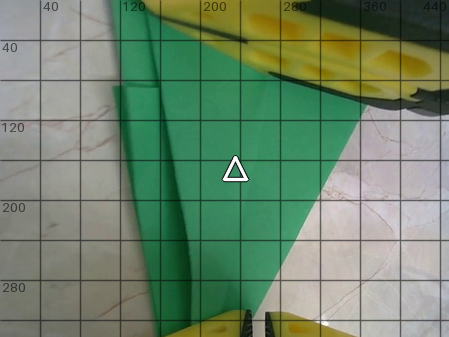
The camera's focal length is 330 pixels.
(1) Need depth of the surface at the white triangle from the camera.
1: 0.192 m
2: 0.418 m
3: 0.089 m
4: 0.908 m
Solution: 3
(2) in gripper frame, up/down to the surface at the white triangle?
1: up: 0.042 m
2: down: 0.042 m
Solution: 1
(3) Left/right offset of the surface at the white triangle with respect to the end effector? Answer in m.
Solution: left: 0.006 m
